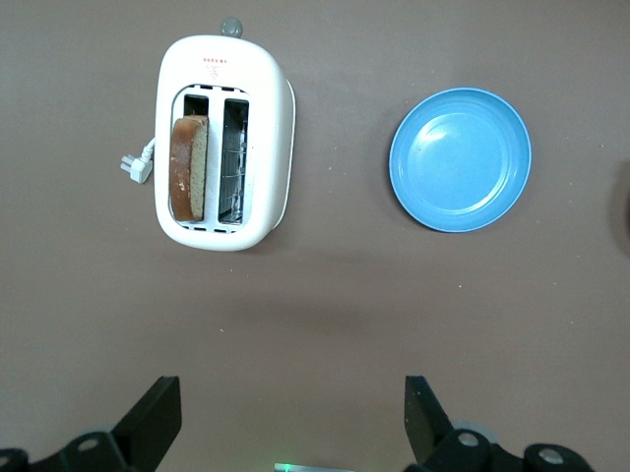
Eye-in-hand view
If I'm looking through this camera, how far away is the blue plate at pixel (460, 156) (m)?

Roughly 0.543 m.

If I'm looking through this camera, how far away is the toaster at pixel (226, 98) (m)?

Roughly 0.388 m.

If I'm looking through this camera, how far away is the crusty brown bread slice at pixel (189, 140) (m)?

Roughly 0.345 m.

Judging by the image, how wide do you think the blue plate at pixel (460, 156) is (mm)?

I'd say 197 mm.

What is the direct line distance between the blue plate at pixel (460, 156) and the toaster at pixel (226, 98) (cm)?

Around 33.5 cm.

